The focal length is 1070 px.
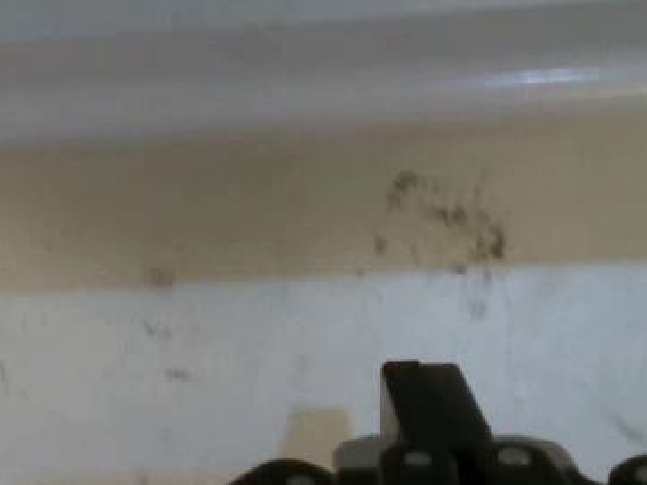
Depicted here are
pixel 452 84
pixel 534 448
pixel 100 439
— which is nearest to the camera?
pixel 534 448

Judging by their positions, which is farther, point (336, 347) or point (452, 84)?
point (336, 347)

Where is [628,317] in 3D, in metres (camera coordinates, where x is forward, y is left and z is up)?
(0.307, -0.084, -0.021)

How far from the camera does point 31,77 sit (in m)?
0.190

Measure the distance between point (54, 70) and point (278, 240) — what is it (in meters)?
0.127

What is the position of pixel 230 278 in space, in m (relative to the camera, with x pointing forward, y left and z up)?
(0.308, 0.027, -0.010)

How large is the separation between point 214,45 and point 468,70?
4.6 cm

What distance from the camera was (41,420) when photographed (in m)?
0.301

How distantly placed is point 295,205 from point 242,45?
0.392ft

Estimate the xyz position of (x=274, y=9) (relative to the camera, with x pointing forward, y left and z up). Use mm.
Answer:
(319, 15, 69)

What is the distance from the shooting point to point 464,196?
1.023ft

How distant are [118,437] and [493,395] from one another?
10.5 centimetres

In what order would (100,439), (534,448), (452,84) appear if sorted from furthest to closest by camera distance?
(100,439)
(452,84)
(534,448)

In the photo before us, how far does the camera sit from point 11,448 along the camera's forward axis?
29.9cm

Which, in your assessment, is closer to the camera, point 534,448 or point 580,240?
point 534,448

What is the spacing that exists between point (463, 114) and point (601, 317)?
5.42 inches

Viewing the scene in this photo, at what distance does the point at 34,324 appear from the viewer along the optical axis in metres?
0.305

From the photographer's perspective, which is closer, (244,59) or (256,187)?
(244,59)

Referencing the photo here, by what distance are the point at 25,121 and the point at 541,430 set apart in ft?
0.577

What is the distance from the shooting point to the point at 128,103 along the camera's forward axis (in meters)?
0.186

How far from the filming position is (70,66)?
19.3cm

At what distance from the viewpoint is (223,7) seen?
319mm

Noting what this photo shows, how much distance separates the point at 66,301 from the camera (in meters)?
0.306
